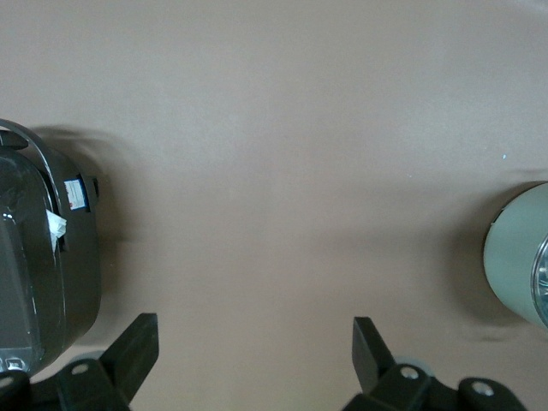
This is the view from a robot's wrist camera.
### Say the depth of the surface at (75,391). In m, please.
Approx. 0.093 metres.

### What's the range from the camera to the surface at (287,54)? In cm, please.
Approx. 55.4 centimetres.

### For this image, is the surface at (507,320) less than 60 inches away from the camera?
Yes.

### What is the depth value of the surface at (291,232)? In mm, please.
Approx. 601 millimetres.

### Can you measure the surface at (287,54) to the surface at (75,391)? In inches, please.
Approx. 22.1 inches.

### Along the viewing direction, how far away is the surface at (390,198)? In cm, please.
Approx. 58.5 centimetres.

